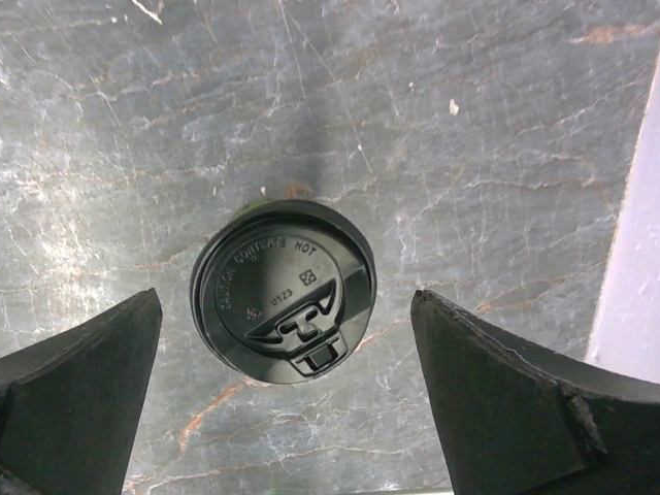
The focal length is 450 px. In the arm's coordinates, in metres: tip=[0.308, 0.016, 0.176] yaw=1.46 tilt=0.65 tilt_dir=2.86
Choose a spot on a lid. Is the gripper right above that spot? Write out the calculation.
Lid: at (284, 277)
Going straight down, the gripper lands at: (271, 259)
Offset right in the image ≈ 0.005 m
Offset up in the image ≈ -0.009 m
Image right, in the arm's axes = (cos(yaw), sin(yaw)) = (cos(1.46), sin(1.46)) = (0.111, 0.994)
Image up, in the arm's axes = (-sin(yaw), cos(yaw)) = (-0.994, 0.111)
Move = offset right · image right + offset up · image up = 0.005 · (0.111, 0.994) + (-0.009) · (-0.994, 0.111) = (0.010, 0.004) m
Target = tip + move = (0.308, 0.016) + (0.010, 0.004) = (0.318, 0.020) m
Length of the move = √(0.010² + 0.004²) = 0.011 m
Lined up (within 0.02 m)? 0.011 < 0.02, so yes
